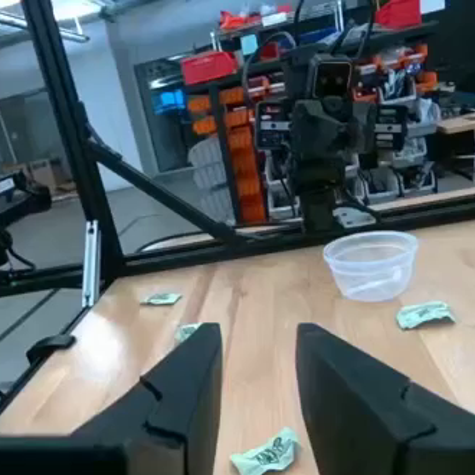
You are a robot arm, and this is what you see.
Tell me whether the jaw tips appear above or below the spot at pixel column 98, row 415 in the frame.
above
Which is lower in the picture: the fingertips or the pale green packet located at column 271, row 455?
the pale green packet located at column 271, row 455
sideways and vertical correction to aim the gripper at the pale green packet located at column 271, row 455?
right: 3.2 cm and down: 19.2 cm
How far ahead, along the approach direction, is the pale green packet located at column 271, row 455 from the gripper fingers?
roughly 16.7 cm
